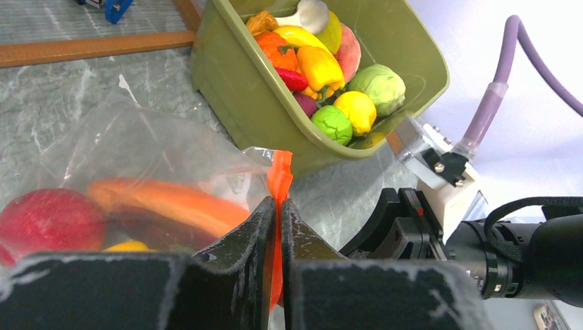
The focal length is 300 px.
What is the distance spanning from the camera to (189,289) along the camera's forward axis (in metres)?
0.035

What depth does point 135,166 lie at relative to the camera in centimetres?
33.8

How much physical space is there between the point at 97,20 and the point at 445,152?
0.436 meters

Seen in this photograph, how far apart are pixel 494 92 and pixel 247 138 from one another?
0.268 meters

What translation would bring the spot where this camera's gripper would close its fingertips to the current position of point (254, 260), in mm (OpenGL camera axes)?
(-3, -6, 76)

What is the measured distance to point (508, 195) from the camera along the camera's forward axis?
28.06 inches

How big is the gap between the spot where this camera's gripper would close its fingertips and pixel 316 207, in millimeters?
321

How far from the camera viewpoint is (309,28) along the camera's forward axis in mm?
505

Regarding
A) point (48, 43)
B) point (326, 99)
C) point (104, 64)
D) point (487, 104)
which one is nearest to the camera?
point (487, 104)

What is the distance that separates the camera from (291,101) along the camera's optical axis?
10.92 inches

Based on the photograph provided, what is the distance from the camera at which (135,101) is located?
0.370m

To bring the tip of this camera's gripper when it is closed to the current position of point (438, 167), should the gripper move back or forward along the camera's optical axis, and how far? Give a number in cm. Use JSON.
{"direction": "forward", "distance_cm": 3.2}

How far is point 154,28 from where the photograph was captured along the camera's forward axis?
16.52 inches

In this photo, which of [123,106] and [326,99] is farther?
[326,99]

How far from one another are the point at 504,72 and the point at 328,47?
0.391m

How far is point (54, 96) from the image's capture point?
0.325 metres

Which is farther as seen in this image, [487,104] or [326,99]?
[326,99]

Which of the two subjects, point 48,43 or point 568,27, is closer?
point 48,43

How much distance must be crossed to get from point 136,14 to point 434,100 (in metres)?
0.441

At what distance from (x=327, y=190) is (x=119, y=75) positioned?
337 millimetres

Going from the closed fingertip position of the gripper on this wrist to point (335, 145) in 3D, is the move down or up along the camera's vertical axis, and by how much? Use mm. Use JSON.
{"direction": "up", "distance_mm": 38}

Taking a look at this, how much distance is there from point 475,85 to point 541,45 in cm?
13.1

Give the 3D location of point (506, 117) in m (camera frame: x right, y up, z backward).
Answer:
(0.480, 0.111, -0.654)

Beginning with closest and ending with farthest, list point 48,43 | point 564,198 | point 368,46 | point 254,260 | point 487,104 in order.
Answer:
point 254,260, point 487,104, point 564,198, point 48,43, point 368,46

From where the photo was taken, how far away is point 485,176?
0.735 metres

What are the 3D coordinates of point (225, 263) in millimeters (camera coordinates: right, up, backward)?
(-16, -23, -72)

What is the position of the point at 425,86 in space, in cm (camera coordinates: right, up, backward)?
(23.5, 14.1, -51.6)
